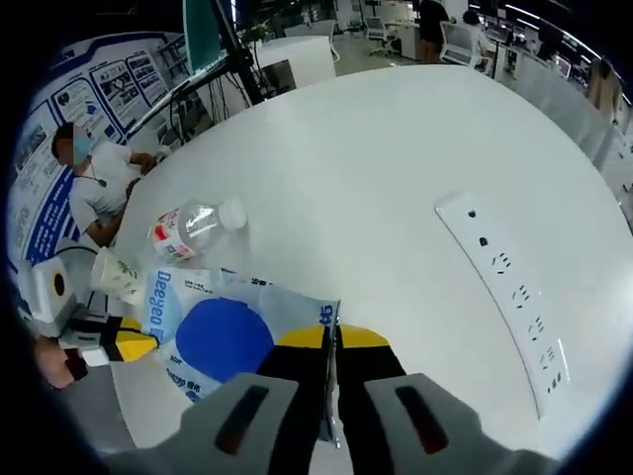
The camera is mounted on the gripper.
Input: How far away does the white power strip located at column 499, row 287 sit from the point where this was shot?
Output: 14.0 cm.
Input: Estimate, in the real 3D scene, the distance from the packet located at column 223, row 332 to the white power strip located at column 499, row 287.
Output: 24.6 cm.
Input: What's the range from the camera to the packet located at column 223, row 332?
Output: 13.8 cm.
